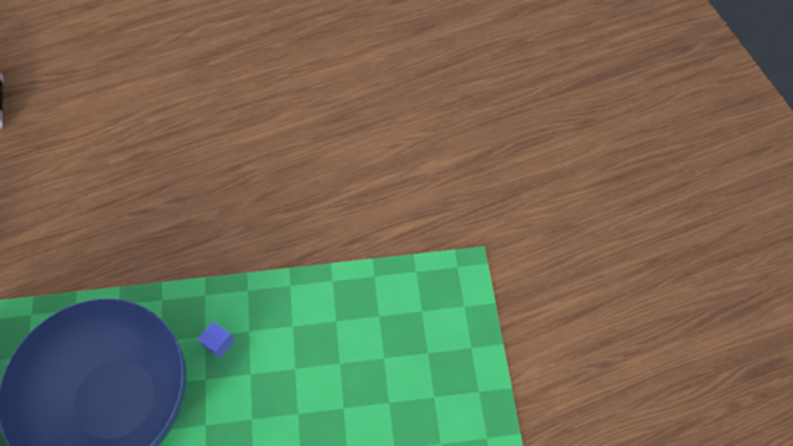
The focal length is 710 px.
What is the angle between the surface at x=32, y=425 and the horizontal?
49 degrees.
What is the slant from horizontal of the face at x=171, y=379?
37 degrees.
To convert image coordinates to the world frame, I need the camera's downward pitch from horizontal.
64 degrees.
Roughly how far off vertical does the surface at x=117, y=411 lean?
90 degrees.
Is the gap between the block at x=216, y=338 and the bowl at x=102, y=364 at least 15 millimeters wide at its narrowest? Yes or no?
Yes.
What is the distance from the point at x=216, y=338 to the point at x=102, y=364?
122 millimeters.
